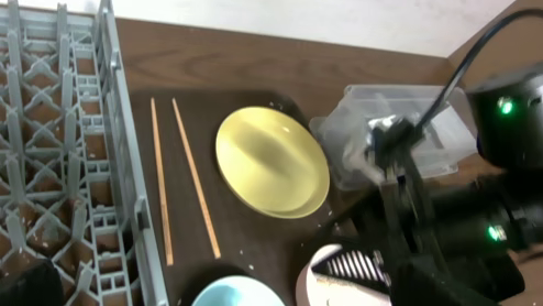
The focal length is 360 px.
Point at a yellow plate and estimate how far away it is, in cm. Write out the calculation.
Position in the image: (272, 162)
Opposite edges: (227, 118), (317, 208)
Apparent span = sqrt((317 - 227)^2 + (208 - 118)^2) = 127 px
Physical span ≈ 18.6 cm
Depth = focal length * physical span / apparent span = 360 * 18.6 / 127 = 52.7 cm
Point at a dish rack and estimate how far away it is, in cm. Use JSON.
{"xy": [6, 179], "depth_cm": 37.7}
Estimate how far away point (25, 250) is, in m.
0.347
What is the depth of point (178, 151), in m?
0.488
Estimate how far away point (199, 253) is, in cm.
42.4
